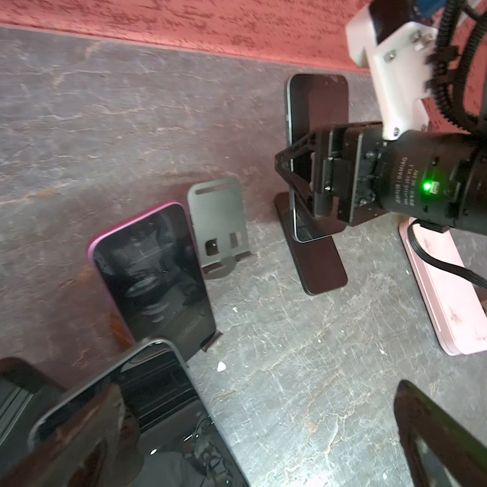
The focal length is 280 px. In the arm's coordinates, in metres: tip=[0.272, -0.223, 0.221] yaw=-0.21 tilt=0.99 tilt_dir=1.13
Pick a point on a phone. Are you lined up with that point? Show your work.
Phone: pixel (144, 261)
Spot straight below the gripper: (208, 399)
Error right in the image ~ -0.052 m
Error up in the image ~ 0.082 m
Image right, in the arm's axes = (cos(yaw), sin(yaw)) = (cos(-0.21), sin(-0.21)) = (0.978, -0.208)
Image up, in the arm's axes = (-sin(yaw), cos(yaw)) = (0.208, 0.978)
Move = error right * image right + error up * image up = -0.052 * (0.978, -0.208) + 0.082 * (0.208, 0.978) = (-0.034, 0.091) m
New position = tip + move = (0.272, -0.223) + (-0.034, 0.091) = (0.238, -0.132) m
Distance to move = sqrt((-0.034)**2 + 0.091**2) = 0.097 m
Lined up (within 0.02 m)? 0.097 >= 0.02, so no
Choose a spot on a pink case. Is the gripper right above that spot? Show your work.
Pink case: pixel (460, 322)
Spot straight below the gripper: (208, 399)
Error right in the image ~ 0.372 m
Error up in the image ~ 0.086 m
Image right, in the arm's axes = (cos(yaw), sin(yaw)) = (cos(-0.21), sin(-0.21)) = (0.978, -0.208)
Image up, in the arm's axes = (-sin(yaw), cos(yaw)) = (0.208, 0.978)
Move = error right * image right + error up * image up = 0.372 * (0.978, -0.208) + 0.086 * (0.208, 0.978) = (0.382, 0.007) m
New position = tip + move = (0.272, -0.223) + (0.382, 0.007) = (0.654, -0.216) m
Distance to move = sqrt(0.382**2 + 0.007**2) = 0.382 m
Lined up (within 0.02 m)? 0.382 >= 0.02, so no
